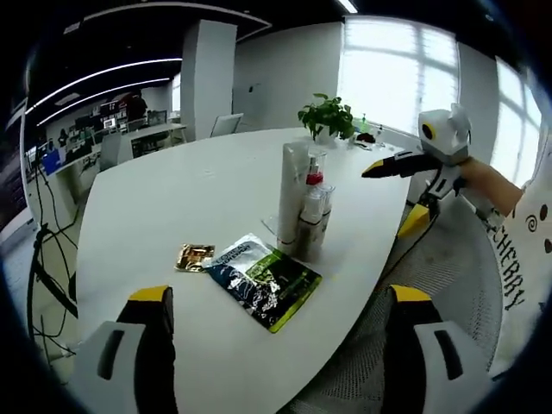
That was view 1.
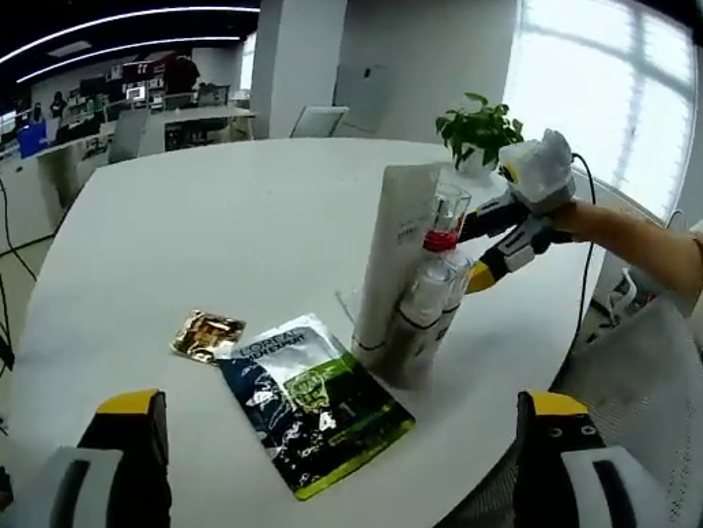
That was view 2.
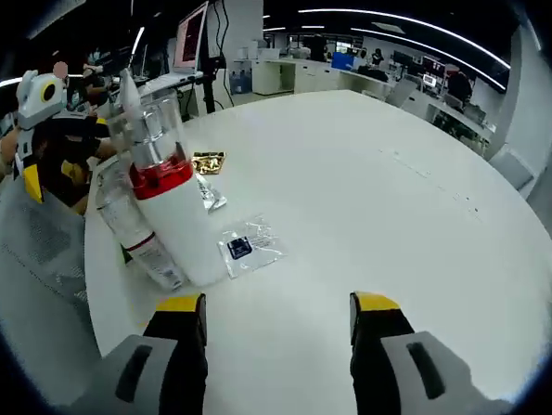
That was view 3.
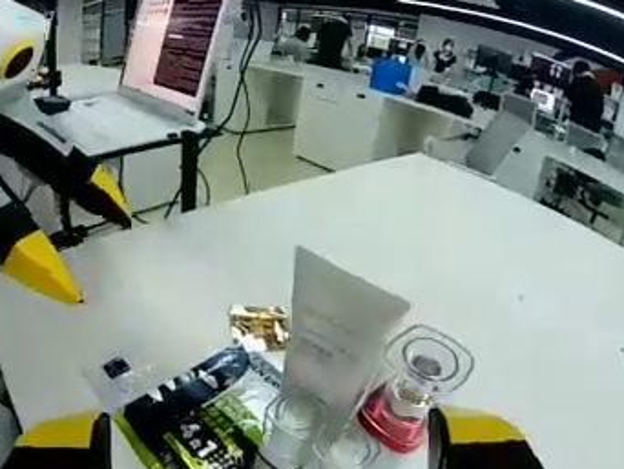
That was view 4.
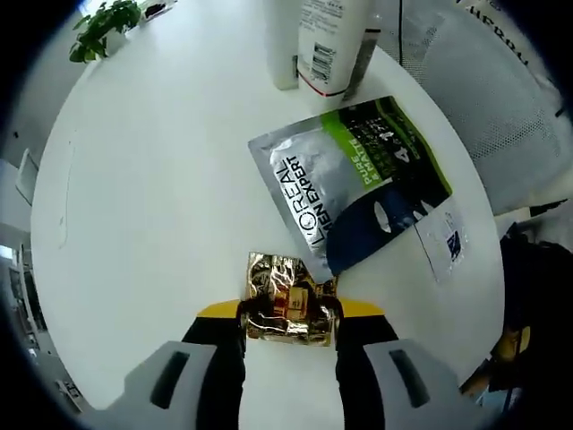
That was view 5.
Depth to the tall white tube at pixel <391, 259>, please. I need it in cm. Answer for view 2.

19.0cm

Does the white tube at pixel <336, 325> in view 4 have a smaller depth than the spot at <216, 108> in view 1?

Yes

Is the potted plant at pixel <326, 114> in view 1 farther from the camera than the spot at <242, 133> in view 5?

Yes

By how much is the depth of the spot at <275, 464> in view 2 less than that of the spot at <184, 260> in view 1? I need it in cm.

10.1cm

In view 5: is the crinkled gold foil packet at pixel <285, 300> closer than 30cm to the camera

Yes

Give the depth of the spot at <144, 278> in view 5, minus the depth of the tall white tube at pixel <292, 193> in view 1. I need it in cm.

-11.5cm

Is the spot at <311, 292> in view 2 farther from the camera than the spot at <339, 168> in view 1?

No

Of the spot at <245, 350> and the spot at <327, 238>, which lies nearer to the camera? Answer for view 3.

The spot at <245, 350>

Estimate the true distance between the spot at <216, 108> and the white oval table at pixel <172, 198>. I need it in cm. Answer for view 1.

274.3cm

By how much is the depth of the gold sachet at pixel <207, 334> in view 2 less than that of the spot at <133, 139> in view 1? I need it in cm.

130.3cm

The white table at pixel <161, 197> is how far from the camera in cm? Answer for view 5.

13.6cm

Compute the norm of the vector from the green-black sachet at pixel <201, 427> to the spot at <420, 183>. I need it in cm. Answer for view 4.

77.8cm

